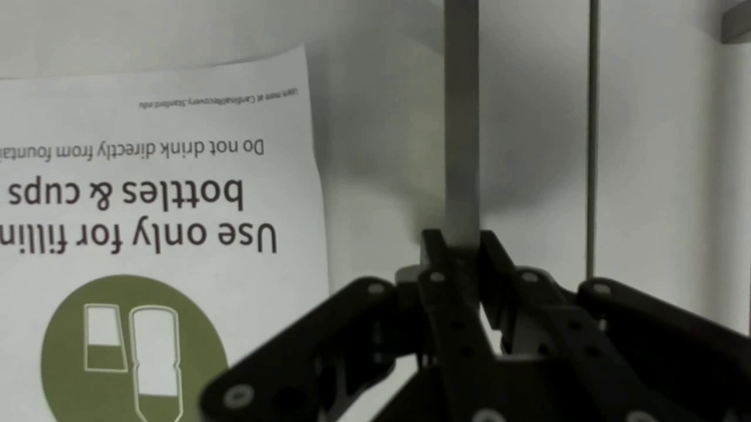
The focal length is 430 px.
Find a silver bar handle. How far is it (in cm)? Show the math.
Pixel: (462, 128)
Edges: (444, 123), (479, 124)
Size in the image = sqrt((479 - 444)^2 + (124 - 123)^2) = 35 px
Real size ≈ 1.2 cm
Distance from the camera = focal length * real size / size in the image = 430 * 1.2 / 35 = 14.7 cm
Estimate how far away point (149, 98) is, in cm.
20.0
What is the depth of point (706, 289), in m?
0.179
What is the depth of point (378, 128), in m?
0.189
